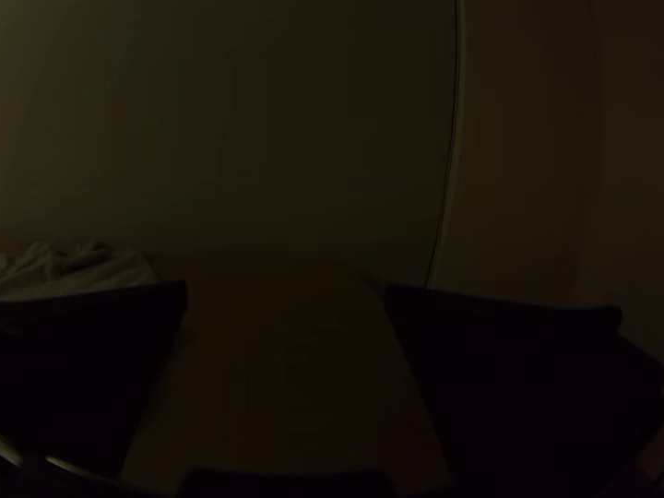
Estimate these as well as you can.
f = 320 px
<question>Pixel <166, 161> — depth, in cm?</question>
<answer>48</answer>
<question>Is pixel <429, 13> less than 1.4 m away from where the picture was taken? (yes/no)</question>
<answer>yes</answer>
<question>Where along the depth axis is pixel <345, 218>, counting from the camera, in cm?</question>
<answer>64</answer>
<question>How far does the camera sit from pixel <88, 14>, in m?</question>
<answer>0.31</answer>
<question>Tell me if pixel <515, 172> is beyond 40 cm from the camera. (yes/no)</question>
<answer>yes</answer>
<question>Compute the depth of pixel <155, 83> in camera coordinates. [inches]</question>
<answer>17</answer>
